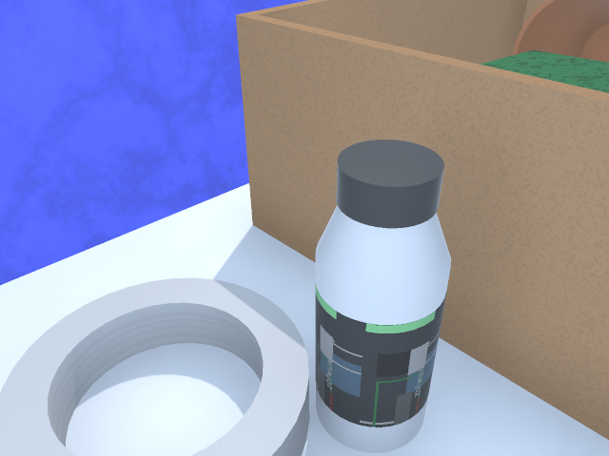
The bottle at (380, 294) to pixel (24, 407), how far?
Answer: Estimated: 12.8 centimetres.
What distance separates pixel (511, 239) from pixel (538, 370)?
Answer: I get 5.6 centimetres.
pixel (511, 239) further than 9 centimetres from cam
(Y/N)
Answer: Y
What's the depth of the bottle at (380, 294) in this frame?
Answer: Maybe 15.0 centimetres.
